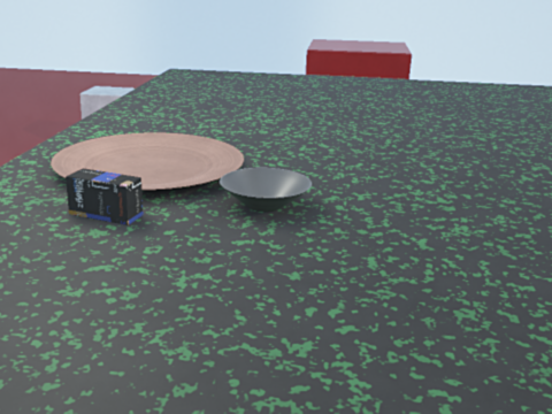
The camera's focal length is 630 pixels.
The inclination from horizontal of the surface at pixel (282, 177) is 44 deg.
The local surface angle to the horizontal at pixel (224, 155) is 12 deg.
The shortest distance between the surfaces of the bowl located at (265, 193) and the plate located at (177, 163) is 0.023m.
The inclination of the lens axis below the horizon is 21 deg.
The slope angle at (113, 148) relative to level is 15 deg.
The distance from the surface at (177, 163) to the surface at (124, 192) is 0.213m.
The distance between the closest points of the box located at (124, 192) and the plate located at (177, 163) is 0.021m.
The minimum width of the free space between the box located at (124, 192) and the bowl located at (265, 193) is 0.089m.
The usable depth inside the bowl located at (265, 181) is 0.026m.
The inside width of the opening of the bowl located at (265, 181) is 0.102m.
